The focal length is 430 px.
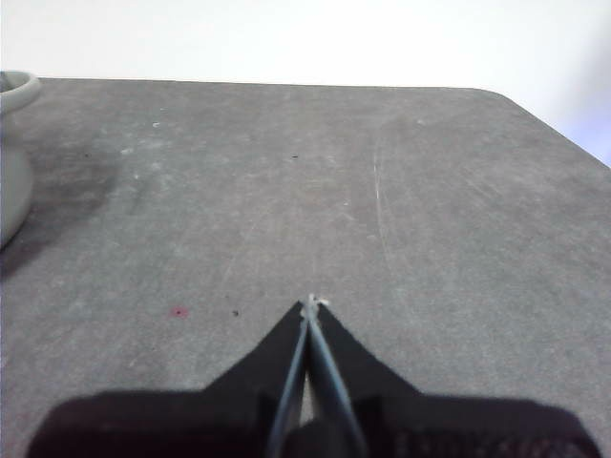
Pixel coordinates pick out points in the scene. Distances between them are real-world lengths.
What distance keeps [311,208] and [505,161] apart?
0.26 m

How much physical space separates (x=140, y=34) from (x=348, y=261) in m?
0.54

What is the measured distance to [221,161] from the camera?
0.47 m

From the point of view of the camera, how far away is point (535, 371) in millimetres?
262

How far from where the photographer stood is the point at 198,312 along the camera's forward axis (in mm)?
285

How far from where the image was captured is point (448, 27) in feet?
2.25

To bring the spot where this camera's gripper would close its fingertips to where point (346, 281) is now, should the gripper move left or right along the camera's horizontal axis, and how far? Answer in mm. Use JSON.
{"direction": "right", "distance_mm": 25}

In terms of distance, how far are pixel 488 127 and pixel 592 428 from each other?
46.6 centimetres

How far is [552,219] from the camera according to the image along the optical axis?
40.8 centimetres

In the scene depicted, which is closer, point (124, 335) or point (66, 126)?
point (124, 335)

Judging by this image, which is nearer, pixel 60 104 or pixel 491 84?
pixel 60 104

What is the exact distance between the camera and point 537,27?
69.6 centimetres

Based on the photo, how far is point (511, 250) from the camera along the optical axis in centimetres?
36.4

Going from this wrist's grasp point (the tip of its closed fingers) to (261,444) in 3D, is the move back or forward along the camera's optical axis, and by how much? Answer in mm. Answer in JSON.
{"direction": "back", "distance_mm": 72}

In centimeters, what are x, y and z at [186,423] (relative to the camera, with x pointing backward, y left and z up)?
(-5.3, 1.5, -2.4)

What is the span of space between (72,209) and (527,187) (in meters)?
0.45

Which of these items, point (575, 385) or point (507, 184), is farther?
point (507, 184)

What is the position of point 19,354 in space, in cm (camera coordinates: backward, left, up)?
(-24.9, 16.9, -7.3)

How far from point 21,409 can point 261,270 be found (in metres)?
0.16

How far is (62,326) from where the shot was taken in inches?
10.56

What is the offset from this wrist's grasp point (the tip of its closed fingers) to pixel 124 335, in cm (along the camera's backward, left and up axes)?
(-13.2, 11.6, -4.0)

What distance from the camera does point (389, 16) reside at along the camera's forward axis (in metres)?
0.67

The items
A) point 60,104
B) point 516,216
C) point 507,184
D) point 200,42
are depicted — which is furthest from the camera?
point 200,42

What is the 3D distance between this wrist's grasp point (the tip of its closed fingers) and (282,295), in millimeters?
172

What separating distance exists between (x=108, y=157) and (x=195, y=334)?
0.920ft

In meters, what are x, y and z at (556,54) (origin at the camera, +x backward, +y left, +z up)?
(-0.724, -0.407, 0.290)

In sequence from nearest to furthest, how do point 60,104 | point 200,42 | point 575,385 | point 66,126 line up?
point 575,385 < point 66,126 < point 60,104 < point 200,42
